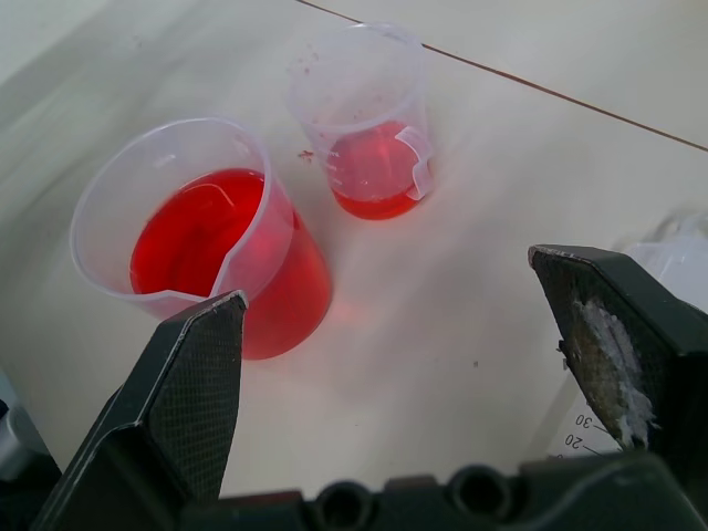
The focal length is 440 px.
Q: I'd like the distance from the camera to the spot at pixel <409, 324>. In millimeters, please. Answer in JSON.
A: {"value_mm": 229}
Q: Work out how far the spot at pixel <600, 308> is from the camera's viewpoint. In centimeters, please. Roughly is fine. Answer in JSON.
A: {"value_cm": 7}
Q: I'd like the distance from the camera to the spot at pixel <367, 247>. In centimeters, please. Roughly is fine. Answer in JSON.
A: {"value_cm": 25}
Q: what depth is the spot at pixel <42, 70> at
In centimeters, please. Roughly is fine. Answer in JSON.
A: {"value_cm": 40}
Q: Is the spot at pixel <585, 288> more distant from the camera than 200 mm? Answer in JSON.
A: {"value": false}
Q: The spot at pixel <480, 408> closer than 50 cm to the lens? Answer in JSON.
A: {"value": true}
